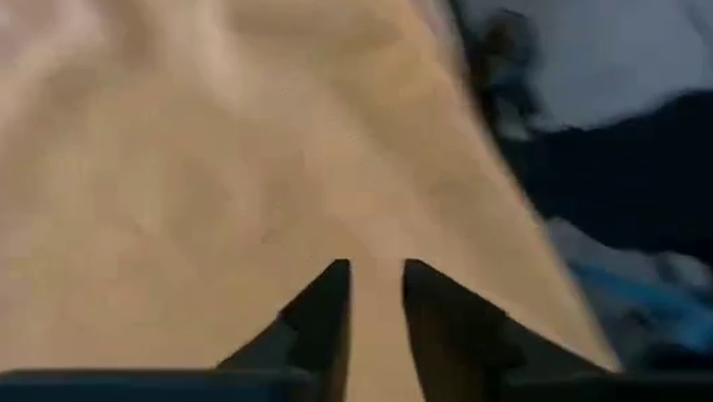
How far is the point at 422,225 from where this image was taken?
0.941 feet

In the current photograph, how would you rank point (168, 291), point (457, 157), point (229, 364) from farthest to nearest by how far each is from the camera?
1. point (457, 157)
2. point (168, 291)
3. point (229, 364)

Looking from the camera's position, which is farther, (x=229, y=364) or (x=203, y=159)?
(x=203, y=159)

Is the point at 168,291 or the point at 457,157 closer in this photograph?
the point at 168,291

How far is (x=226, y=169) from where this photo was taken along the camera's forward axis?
0.261 metres

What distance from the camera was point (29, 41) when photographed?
255 mm

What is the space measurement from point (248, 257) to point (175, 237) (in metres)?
0.041

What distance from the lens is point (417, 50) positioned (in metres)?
0.354

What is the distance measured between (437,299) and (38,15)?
1.021 feet

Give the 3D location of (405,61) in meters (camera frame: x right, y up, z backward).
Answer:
(0.038, 0.109, -0.345)

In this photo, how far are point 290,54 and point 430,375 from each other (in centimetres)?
27.1

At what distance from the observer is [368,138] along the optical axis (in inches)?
11.91

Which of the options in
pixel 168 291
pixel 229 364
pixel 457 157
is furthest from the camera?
pixel 457 157

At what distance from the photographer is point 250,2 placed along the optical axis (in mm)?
323

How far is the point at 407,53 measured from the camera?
0.350 metres

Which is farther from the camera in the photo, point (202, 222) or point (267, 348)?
point (202, 222)

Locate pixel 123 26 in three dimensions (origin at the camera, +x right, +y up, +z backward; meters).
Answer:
(-0.153, 0.115, -0.280)

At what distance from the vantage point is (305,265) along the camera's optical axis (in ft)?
0.823

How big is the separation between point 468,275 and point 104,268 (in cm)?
21.0

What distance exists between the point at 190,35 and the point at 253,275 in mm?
173

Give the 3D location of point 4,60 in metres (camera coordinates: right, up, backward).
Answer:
(-0.206, 0.083, -0.246)

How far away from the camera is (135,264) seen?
8.74 inches

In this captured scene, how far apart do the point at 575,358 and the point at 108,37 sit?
311mm
